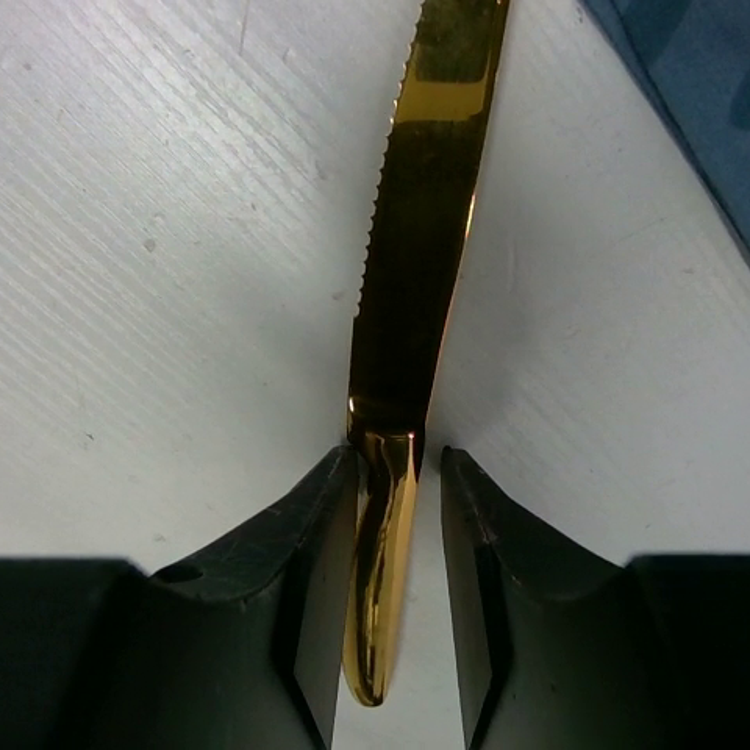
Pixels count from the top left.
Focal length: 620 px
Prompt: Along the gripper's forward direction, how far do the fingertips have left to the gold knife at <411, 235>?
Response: Looks like 1.4 cm.

